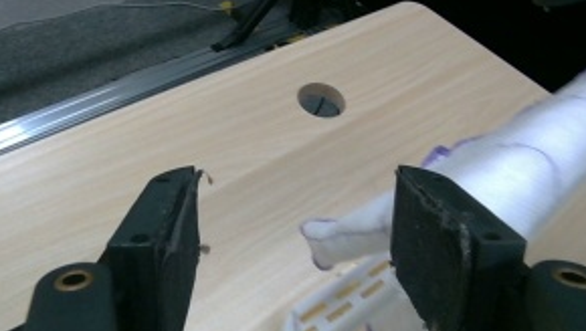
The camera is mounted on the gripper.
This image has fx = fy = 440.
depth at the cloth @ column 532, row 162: 0.15 metres
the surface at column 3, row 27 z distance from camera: 1.27 metres
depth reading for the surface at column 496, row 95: 0.50 metres
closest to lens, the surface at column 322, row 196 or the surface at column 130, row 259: The surface at column 130, row 259
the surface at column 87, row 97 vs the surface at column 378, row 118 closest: The surface at column 378, row 118
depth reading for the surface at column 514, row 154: 0.15 metres
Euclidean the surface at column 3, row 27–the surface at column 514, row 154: 1.54 metres
